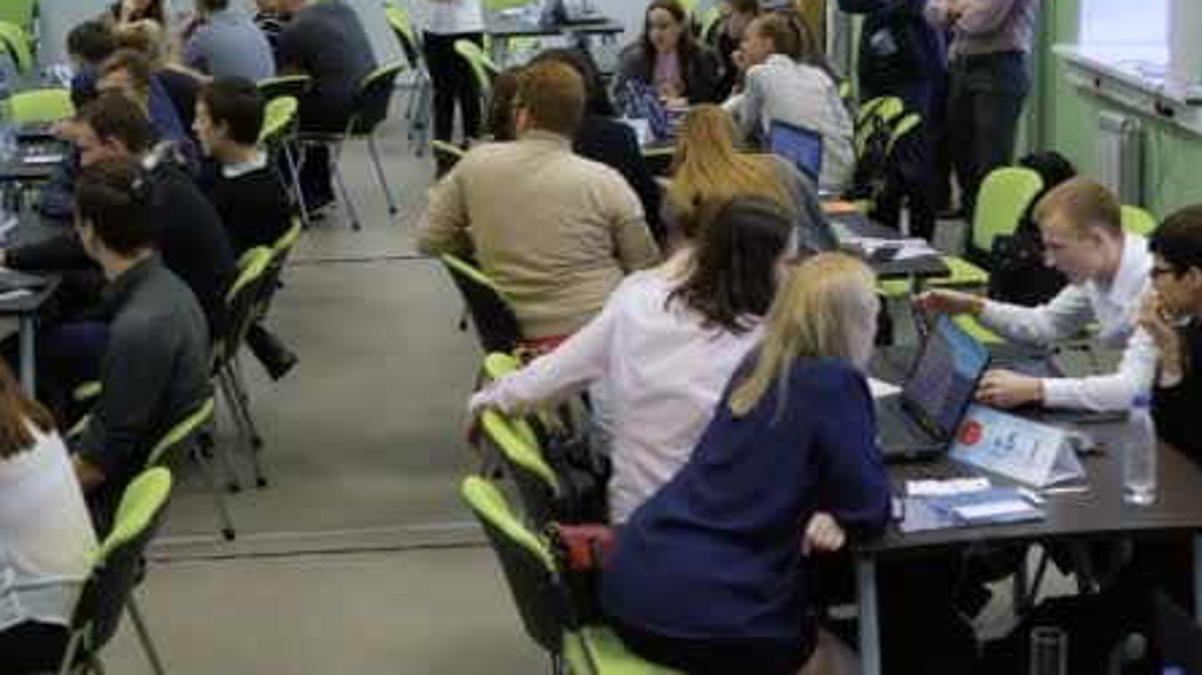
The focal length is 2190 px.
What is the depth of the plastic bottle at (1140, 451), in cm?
394.3
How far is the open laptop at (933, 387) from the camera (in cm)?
421.5
